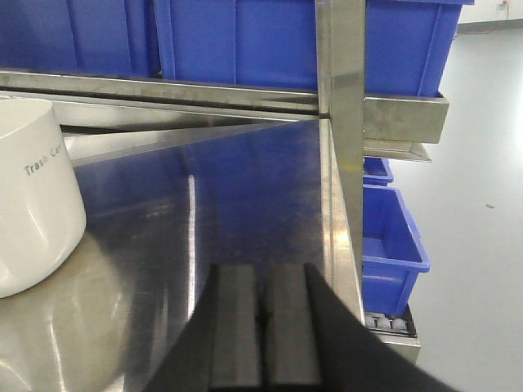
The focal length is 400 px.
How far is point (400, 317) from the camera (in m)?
1.04
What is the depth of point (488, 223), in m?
1.73
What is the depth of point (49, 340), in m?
0.25
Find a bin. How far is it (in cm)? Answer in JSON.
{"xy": [32, 203], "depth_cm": 28.9}
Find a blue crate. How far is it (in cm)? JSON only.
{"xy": [392, 237], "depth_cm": 118.0}
